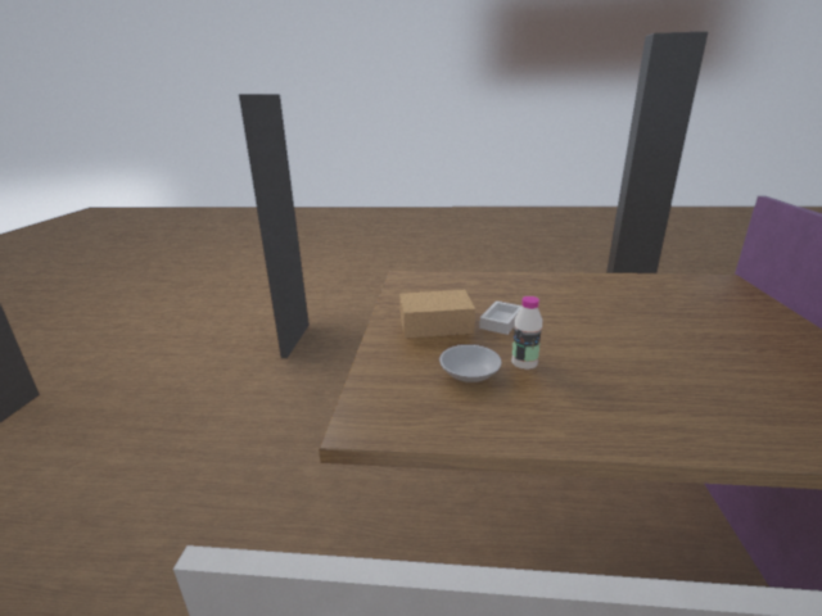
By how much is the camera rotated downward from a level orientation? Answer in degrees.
25°

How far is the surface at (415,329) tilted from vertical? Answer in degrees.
0°

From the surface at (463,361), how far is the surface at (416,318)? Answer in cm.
15.0 centimeters

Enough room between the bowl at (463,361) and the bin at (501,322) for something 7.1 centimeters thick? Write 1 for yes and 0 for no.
1

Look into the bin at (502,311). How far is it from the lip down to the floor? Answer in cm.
2.1 centimeters

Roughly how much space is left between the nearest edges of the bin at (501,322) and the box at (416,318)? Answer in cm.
1.8 centimeters

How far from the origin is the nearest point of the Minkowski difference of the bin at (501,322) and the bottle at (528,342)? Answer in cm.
9.2 centimeters

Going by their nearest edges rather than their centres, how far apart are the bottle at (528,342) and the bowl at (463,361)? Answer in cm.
3.7 centimeters

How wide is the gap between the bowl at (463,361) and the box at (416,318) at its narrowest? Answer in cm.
10.1 centimeters

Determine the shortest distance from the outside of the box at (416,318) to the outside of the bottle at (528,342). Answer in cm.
12.4 centimeters

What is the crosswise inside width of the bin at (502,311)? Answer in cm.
5.4 centimeters

